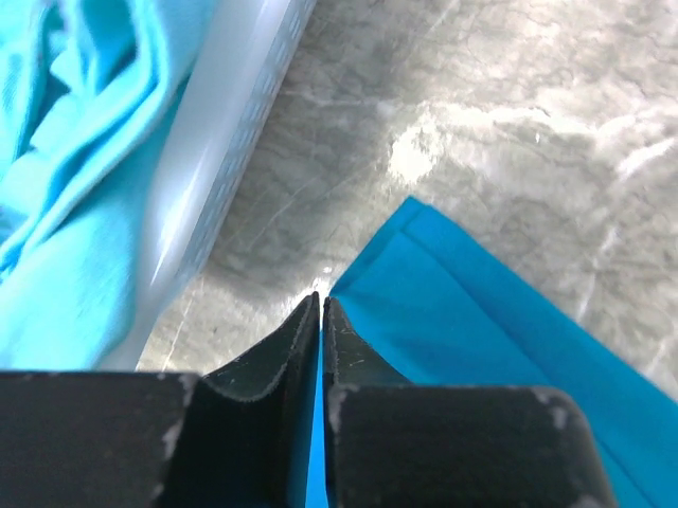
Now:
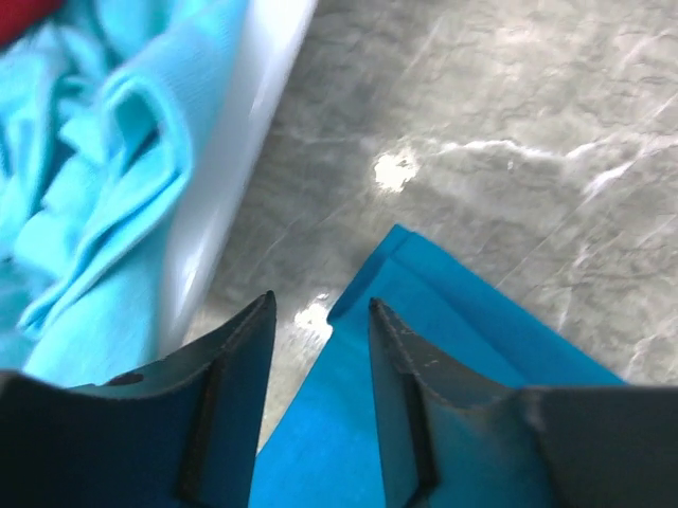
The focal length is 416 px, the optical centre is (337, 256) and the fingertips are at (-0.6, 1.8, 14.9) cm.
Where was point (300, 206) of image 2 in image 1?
[308, 173]
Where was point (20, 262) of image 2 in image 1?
[4, 210]
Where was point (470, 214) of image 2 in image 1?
[491, 189]
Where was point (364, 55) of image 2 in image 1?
[387, 11]
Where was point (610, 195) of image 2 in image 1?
[647, 175]
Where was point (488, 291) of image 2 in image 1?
[504, 273]
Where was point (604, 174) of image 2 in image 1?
[642, 151]
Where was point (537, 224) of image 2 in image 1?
[563, 204]
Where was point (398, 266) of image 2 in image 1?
[408, 241]
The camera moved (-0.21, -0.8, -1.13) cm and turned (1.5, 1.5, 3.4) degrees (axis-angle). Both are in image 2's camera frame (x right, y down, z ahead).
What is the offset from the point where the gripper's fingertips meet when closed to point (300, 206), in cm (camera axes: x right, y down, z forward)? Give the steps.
In image 1: (308, 173)
Lens distortion: small
Without the rotation = (308, 173) rotated by (-1.5, -1.5, -3.4) degrees = (293, 186)
Shift in y = 186 − 206 = -20 px
Pixels from centre = 186 − 256 = -70 px
Depth = (focal length × move down − pixels from centre × move ahead) ÷ shift = (416 × (-0.8) − (-70) × (-1.13)) ÷ (-20) = (-332.8 − 79.1) ÷ (-20) = -411.9 ÷ (-20) = 20.6 cm
Right of the camera = (x − centre x) × depth ÷ focal length = (300 − 337) × 20.6 ÷ 416 = -1.8 cm
Down from the camera = (y − centre y) × depth ÷ focal length = (206 − 256) × 20.6 ÷ 416 = -2.5 cm
From the fingertips = (right, down, depth) − fingertips = (-1.8, -2.5, 20.6) − (-0.6, 1.8, 14.9) = (-1.2, -4.3, 5.7) cm
Would the fingertips close on that exact spot? no
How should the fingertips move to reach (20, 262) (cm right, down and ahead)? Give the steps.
In image 1: (4, 210)
Lens distortion: small
Without the rotation = (4, 210) rotated by (-1.5, -1.5, -3.4) degrees = (-15, 241)
Shift in x = -15 − 20 = -35 px
Pixels from centre = -15 − 337 = -352 px
Depth = (focal length × move right − pixels from centre × move ahead) ÷ shift = (416 × (-0.21) − (-352) × (-1.13)) ÷ (-35) = (-87.36 − 397.76) ÷ (-35) = -485.12 ÷ (-35) = 13.9 cm
Right of the camera = (x − centre x) × depth ÷ focal length = (20 − 337) × 13.9 ÷ 416 = -10.6 cm
Down from the camera = (y − centre y) × depth ÷ focal length = (262 − 256) × 13.9 ÷ 416 = 0.2 cm
From the fingertips = (right, down, depth) − fingertips = (-10.6, 0.2, 13.9) − (-0.6, 1.8, 14.9) = (-10.0, -1.6, -1.0) cm
Would the fingertips close on that exact spot? no
